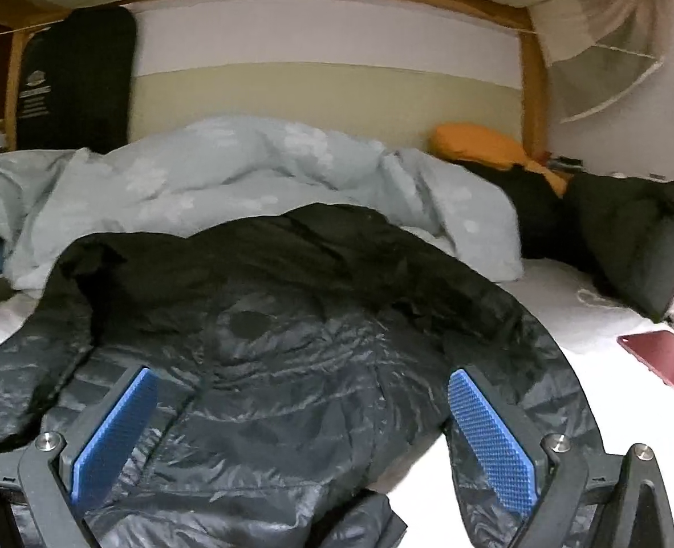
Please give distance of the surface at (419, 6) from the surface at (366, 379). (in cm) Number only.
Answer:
129.3
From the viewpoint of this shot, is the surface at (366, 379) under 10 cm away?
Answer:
no
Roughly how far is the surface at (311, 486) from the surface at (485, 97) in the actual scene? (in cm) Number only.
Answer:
135.8
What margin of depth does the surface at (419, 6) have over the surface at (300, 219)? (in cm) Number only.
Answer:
47.9
